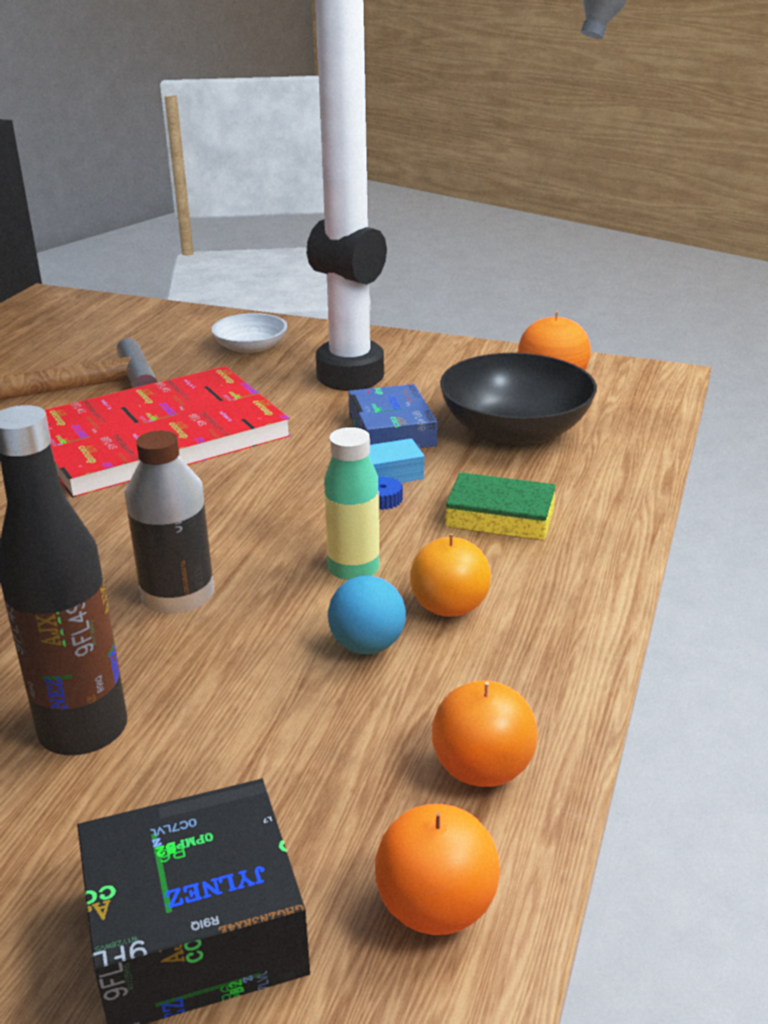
<question>Distance of the bowl seen at <517, 396> from the lens? Roughly is fine. Don't use digits.</question>
<answer>one hundred thirteen centimetres</answer>
<question>What's the range from the camera to the bottle seen at <168, 527>? Roughly is fine. Don't use digits.</question>
<answer>seventy-nine centimetres</answer>
<question>Q: distance between the spot at pixel <438, 755> and the bowl seen at <517, 396>? Roughly is fine. Don't use digits.</question>
<answer>fifty-five centimetres</answer>
<question>Estimate the camera's range to the spot at pixel <438, 755>. Roughly is fine. Don't use digits.</question>
<answer>sixty-six centimetres</answer>
<question>I'd like to know how much farther the spot at pixel <358, 522> is than the spot at pixel <437, 931> from where the camera is. Roughly is fine. Don't use digits.</question>
<answer>twenty-eight centimetres</answer>
<question>How far apart, point to point, are the spot at pixel <683, 605> and the bottle seen at <168, 527>? Roughly is fine. Don't use digits.</question>
<answer>one hundred fifty-four centimetres</answer>
